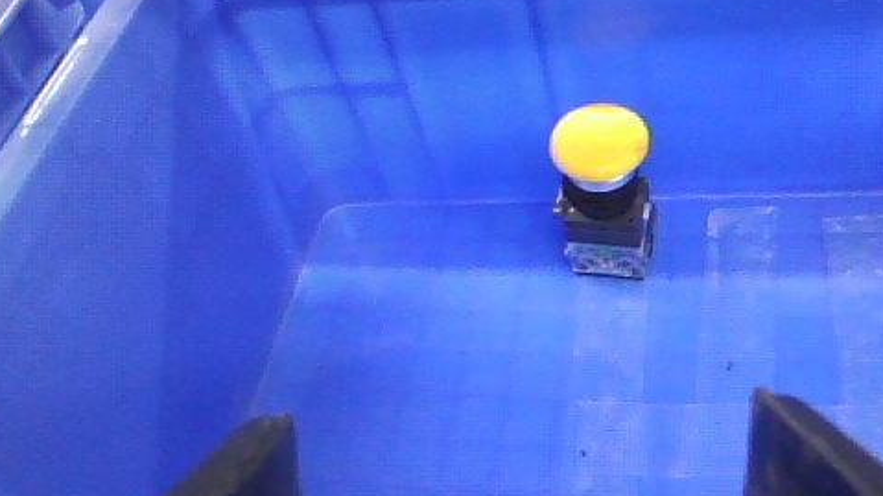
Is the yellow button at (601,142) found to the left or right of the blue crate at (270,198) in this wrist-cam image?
Right
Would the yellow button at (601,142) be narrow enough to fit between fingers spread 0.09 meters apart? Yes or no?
Yes
